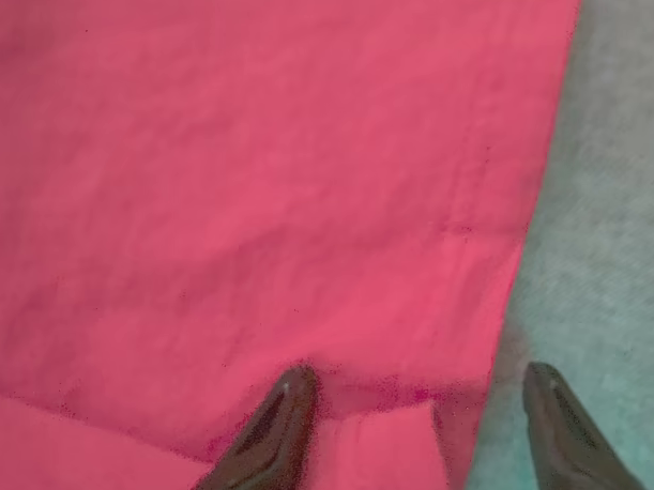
I need to know which is nearer the camera, the spot at column 15, row 0 or the spot at column 553, row 309.
(A) the spot at column 15, row 0 (B) the spot at column 553, row 309
(B) the spot at column 553, row 309
I need to know which is nearer the camera, the spot at column 477, row 315 or the spot at column 78, row 33.
(A) the spot at column 78, row 33 (B) the spot at column 477, row 315
(B) the spot at column 477, row 315
Quick one: depth of the spot at column 320, row 368?
(A) 102 millimeters (B) 51 millimeters (C) 25 millimeters
(A) 102 millimeters
Along the viewing direction, how far away is the spot at column 258, row 173?
(A) 116 millimeters (B) 341 millimeters (C) 583 millimeters (D) 199 millimeters
(A) 116 millimeters
Checking: how far is the spot at column 429, row 95 from my camera right now?
(A) 37 millimeters (B) 113 millimeters (C) 21 millimeters (D) 64 millimeters
(B) 113 millimeters
Work out how far the spot at column 477, row 315 is from the spot at column 78, row 33.
(A) 102 millimeters (B) 172 millimeters (C) 36 millimeters (D) 61 millimeters
(A) 102 millimeters
